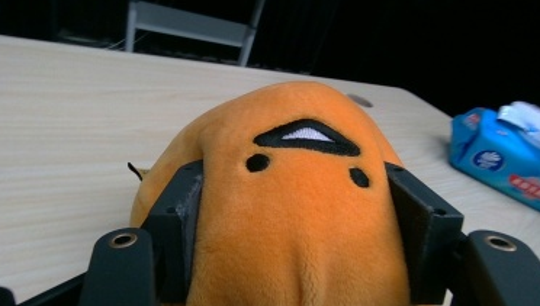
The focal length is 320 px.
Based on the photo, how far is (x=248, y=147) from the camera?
0.288 feet

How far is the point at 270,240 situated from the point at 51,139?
0.740 ft

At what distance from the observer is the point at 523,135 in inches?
16.54

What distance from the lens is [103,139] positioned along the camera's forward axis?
0.808ft

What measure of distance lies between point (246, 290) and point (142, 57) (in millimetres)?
399

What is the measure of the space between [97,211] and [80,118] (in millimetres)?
108

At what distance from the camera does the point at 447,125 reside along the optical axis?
0.609 m

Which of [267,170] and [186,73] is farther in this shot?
[186,73]

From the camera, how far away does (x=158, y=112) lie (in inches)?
12.10

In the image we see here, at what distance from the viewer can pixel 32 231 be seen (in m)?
0.166

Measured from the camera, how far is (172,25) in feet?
6.187

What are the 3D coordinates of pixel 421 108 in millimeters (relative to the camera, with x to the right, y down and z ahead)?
(310, -92, 654)

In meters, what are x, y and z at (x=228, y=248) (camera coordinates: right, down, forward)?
(-0.010, 0.022, 0.072)

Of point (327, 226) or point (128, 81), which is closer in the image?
point (327, 226)

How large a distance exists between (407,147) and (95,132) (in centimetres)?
38.9

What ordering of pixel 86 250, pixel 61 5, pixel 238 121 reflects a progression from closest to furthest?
pixel 238 121
pixel 86 250
pixel 61 5

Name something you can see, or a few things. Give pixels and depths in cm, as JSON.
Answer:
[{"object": "plush toy", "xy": [295, 226], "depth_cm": 7.4}]

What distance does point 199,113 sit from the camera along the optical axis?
332 mm
